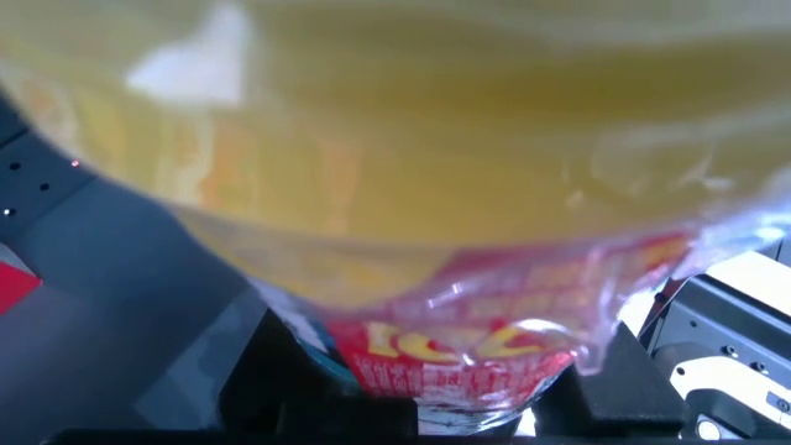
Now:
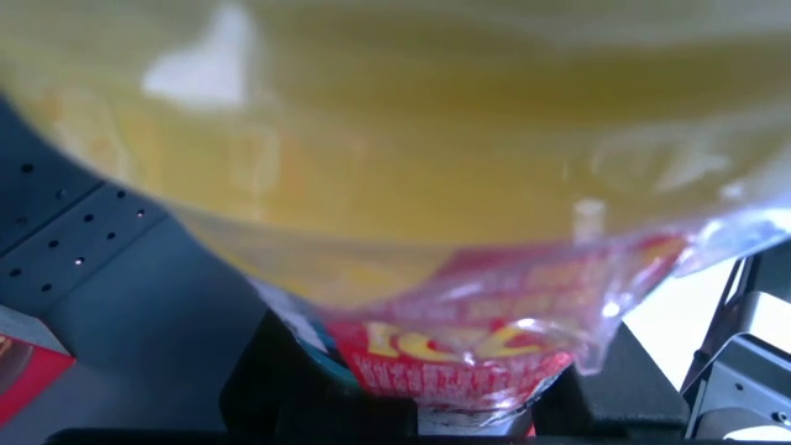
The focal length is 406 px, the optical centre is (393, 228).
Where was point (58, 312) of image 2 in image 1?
[23, 237]
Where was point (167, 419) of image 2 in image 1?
[133, 336]
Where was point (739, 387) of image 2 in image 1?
[693, 324]
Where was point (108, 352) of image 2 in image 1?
[74, 275]
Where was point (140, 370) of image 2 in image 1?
[106, 291]
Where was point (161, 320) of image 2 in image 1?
[127, 246]
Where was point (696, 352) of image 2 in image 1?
[657, 295]
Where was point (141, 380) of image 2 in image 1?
[107, 300]
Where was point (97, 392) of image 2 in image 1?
[63, 311]
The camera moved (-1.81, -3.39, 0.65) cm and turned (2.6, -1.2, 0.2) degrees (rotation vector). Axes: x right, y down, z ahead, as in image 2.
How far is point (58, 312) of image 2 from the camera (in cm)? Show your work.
Same point in image 1: (23, 237)
Lens distortion: small
Corrected for the turn = (23, 237) rotated by (-2.6, 1.2, -0.2) degrees = (38, 256)
Parallax in y = 256 - 312 = -56 px
Pixels from centre = 256 - 228 = 28 px
Depth = (focal length * move down - pixels from centre * move ahead) / parallax = (406 * (-3.39) - 28 * 0.65) / (-56) = (-1376.34 - 18.2) / (-56) = -1394.54 / (-56) = 24.9 cm
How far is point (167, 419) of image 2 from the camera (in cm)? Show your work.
Same point in image 1: (133, 336)
Lens distortion: small
Corrected for the turn = (133, 336) rotated by (-2.6, 1.2, -0.2) degrees = (142, 355)
Parallax in y = 355 - 419 = -64 px
Pixels from centre = 355 - 228 = 127 px
Depth = (focal length * move down - pixels from centre * move ahead) / parallax = (406 * (-3.39) - 127 * 0.65) / (-64) = (-1376.34 - 82.55) / (-64) = -1458.89 / (-64) = 22.8 cm
